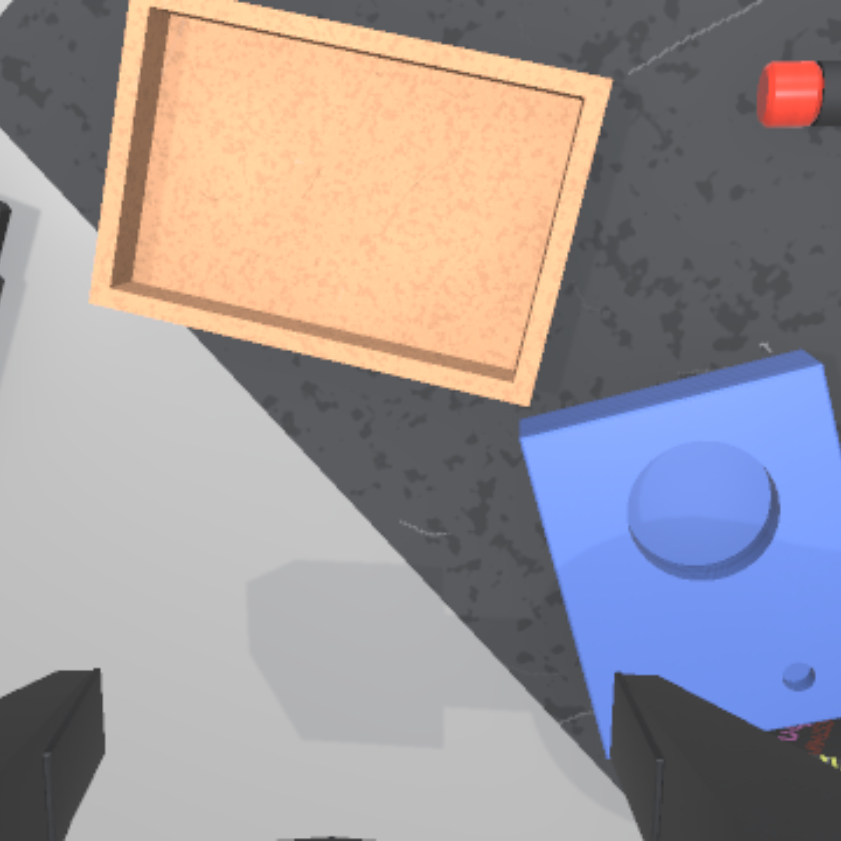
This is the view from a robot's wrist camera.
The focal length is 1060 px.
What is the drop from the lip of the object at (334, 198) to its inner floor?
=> 1.2 cm
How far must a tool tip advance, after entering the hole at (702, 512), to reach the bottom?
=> 0.8 cm
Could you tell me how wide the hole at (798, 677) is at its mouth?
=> 0.6 cm
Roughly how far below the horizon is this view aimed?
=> 75°
